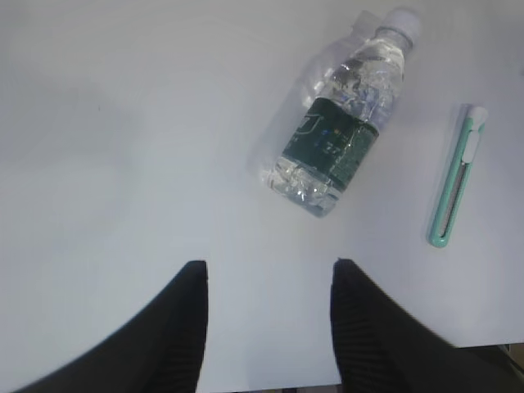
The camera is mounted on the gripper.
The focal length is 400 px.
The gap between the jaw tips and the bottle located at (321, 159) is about 196 mm.
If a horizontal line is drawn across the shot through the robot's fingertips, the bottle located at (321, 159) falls above it.
